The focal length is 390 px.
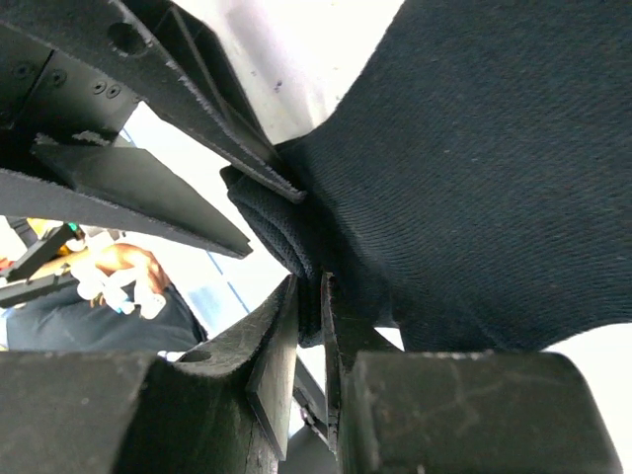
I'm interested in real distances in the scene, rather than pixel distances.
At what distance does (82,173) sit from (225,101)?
52 mm

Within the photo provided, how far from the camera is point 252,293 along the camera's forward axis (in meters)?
0.346

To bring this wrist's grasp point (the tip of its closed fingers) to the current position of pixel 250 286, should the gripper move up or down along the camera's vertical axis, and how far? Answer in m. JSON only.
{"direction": "down", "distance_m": 0.026}

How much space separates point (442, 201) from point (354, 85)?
4.3 cm

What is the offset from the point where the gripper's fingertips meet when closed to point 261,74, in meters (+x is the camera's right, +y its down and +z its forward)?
(-0.019, -0.081, 0.002)

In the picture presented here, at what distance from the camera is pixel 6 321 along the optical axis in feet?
3.334

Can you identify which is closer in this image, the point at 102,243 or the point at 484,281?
the point at 484,281

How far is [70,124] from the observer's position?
0.460 ft

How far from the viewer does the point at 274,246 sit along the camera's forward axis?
151 mm

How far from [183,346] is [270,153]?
1.108 metres

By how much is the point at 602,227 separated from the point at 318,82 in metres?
0.091

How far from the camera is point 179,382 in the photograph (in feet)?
0.143

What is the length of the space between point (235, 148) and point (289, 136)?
3.7 centimetres

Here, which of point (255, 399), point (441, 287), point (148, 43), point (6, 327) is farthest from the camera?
point (6, 327)

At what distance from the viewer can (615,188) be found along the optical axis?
2.90 inches

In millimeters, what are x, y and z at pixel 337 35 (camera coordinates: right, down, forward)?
(4, -57, 110)

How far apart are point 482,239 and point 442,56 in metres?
0.048

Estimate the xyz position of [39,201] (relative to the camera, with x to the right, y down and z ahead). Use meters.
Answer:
(-0.085, -0.010, 0.115)

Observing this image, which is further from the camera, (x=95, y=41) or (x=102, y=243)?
(x=102, y=243)

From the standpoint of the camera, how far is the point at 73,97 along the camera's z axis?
132 mm

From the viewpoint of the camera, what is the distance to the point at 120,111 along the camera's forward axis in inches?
6.15

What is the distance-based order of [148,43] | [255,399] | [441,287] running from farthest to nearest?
[441,287] > [148,43] > [255,399]

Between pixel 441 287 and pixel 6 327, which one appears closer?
pixel 441 287

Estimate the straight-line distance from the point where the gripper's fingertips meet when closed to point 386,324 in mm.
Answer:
36

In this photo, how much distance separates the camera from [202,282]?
525 millimetres

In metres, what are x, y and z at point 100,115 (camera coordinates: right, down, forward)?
(-0.086, -0.046, 0.148)

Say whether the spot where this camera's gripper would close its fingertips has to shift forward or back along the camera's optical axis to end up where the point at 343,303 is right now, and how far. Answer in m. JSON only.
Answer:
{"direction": "back", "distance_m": 0.038}
